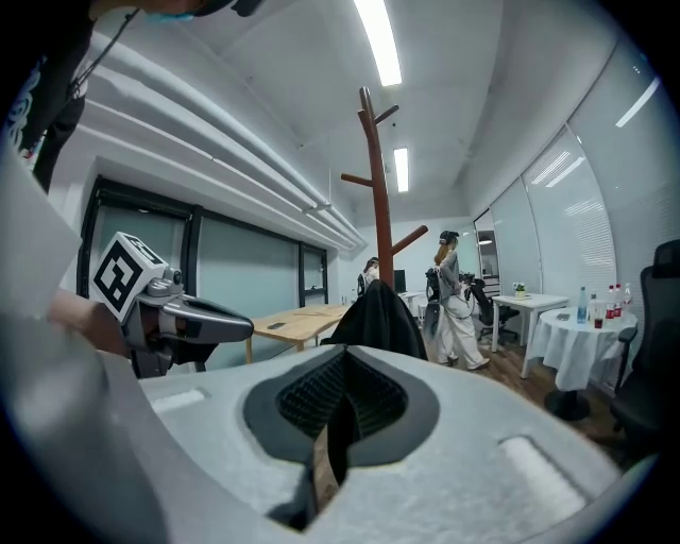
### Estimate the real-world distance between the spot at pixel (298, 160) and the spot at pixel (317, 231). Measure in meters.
1.20

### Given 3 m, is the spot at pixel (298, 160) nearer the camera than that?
Yep

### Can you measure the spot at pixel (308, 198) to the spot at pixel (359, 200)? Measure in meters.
2.98

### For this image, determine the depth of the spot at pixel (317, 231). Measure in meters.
2.76

